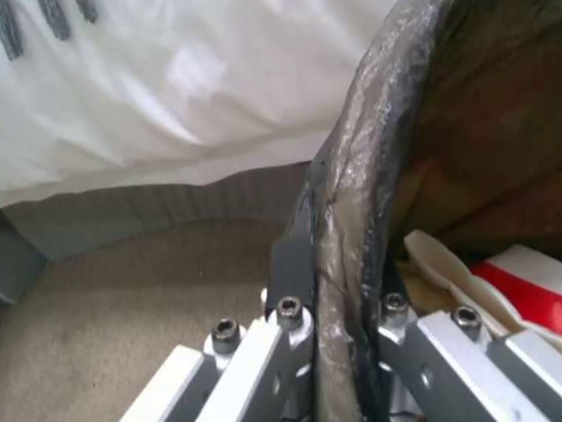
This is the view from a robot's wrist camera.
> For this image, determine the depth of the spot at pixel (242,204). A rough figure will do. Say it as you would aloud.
Sixty-five centimetres.
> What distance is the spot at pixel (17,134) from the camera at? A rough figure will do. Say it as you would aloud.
Forty-one centimetres.
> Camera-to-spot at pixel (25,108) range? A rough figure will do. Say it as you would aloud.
Thirty-nine centimetres.
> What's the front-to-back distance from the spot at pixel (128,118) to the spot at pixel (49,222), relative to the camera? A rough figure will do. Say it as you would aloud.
Twenty-eight centimetres.
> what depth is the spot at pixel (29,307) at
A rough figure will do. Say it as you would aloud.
Sixty-eight centimetres.
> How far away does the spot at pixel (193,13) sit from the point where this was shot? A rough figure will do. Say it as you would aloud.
Thirty-one centimetres.
